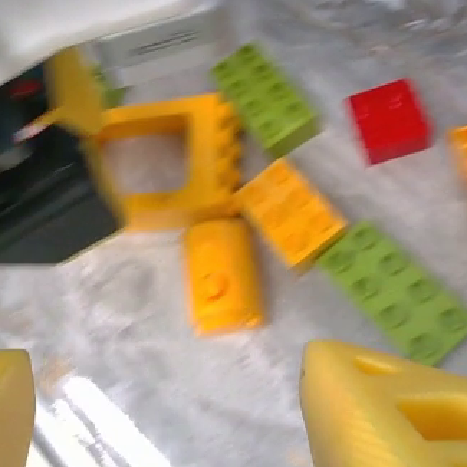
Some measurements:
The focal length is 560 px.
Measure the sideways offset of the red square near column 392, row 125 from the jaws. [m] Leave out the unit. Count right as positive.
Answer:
0.110
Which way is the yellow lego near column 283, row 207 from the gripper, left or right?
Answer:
right
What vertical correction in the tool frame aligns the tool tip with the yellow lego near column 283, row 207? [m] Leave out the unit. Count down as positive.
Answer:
0.064
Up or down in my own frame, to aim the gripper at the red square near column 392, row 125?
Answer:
down
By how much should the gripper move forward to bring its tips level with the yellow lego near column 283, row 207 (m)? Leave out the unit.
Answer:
0.164
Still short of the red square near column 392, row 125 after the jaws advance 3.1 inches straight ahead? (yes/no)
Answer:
Yes.
